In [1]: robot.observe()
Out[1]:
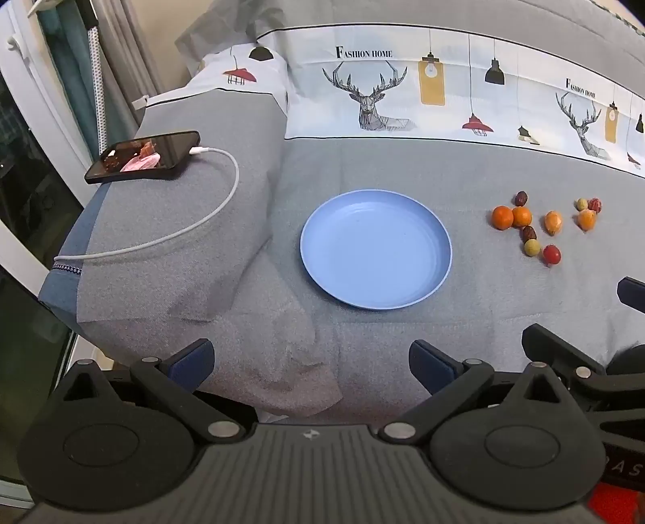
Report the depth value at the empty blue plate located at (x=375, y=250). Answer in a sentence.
The camera is 388 millimetres from the empty blue plate located at (x=375, y=250).
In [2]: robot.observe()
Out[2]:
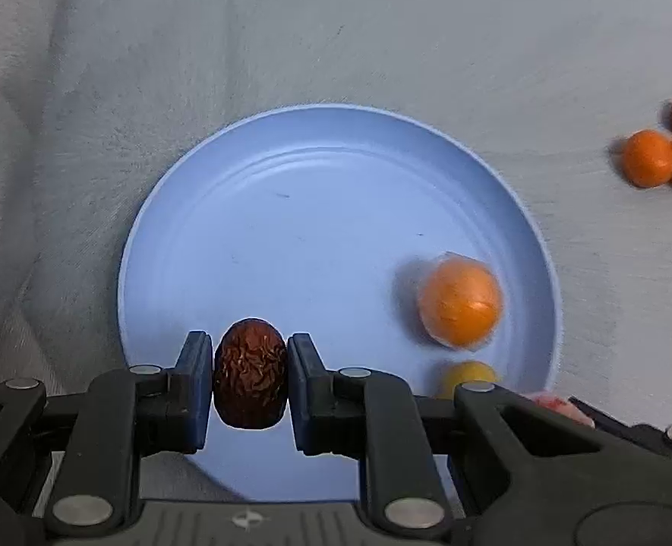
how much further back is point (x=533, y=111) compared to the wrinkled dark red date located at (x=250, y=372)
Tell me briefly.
Approximately 196 millimetres.
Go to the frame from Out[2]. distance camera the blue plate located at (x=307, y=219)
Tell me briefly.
Approximately 268 millimetres.
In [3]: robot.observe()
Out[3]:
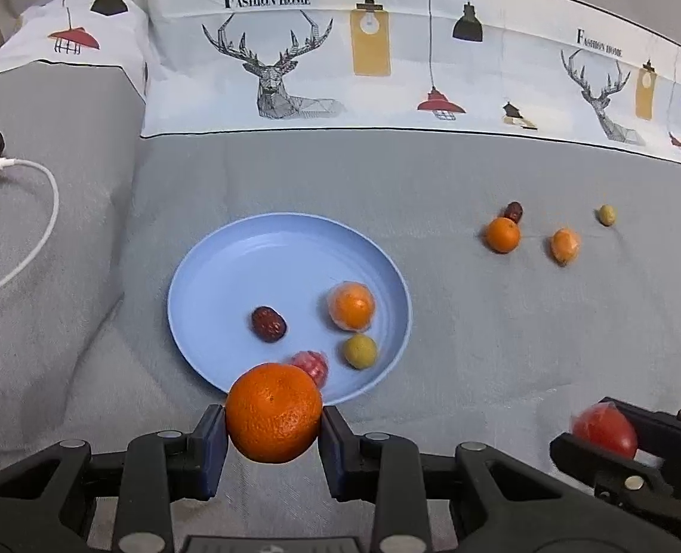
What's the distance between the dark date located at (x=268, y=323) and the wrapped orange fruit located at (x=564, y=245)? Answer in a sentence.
It's about 332 millimetres.
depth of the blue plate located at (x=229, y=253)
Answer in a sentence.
The blue plate located at (x=229, y=253) sits about 388 millimetres away.
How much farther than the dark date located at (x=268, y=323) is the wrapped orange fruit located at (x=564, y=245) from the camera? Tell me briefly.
Around 109 millimetres deeper.
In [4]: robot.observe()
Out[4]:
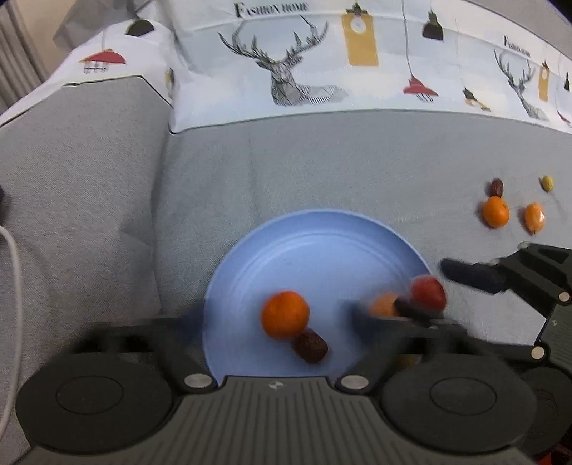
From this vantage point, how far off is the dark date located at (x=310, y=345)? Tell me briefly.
Roughly 183 millimetres.
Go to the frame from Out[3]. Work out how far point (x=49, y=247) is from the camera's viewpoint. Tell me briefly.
Somewhere near 238 millimetres.
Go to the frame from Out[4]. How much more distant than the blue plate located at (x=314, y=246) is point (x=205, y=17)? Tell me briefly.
78 millimetres farther.
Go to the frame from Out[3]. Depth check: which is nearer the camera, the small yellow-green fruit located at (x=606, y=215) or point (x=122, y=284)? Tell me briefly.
Looks like point (x=122, y=284).
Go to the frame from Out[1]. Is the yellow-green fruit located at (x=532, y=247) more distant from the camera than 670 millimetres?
no
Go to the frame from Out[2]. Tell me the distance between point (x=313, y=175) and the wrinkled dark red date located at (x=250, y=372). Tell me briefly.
159 millimetres
